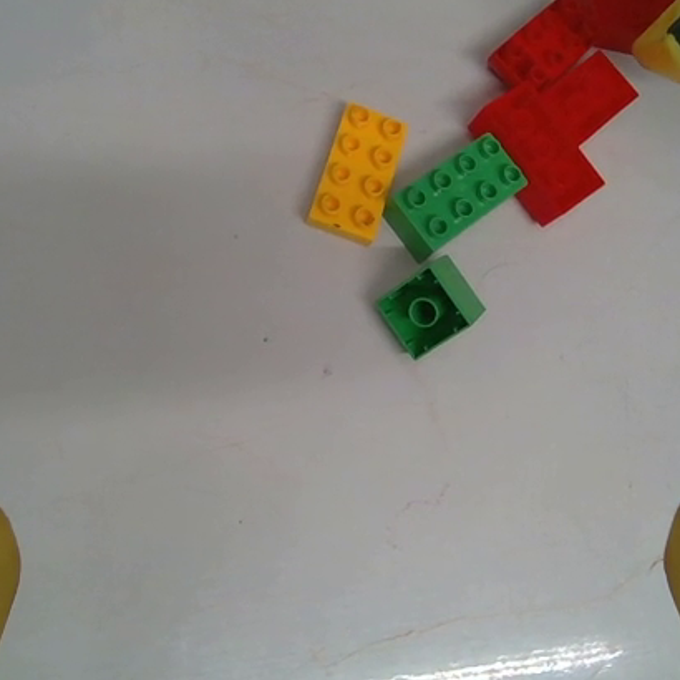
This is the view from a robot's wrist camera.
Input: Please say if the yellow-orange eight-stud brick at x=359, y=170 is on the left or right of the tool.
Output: Right.
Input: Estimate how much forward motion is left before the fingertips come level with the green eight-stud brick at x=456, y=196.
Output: 22.1 cm.
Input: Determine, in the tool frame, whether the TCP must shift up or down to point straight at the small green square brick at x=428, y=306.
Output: Down.
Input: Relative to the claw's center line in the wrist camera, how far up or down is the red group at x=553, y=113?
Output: Up: 1.4 cm.
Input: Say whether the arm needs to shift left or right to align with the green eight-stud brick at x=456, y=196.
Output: Right.
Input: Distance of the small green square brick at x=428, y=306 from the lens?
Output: 28.8 cm.
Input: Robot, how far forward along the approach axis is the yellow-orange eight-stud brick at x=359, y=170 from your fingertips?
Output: 22.7 cm.
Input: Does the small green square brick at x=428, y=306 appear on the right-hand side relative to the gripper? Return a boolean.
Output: True
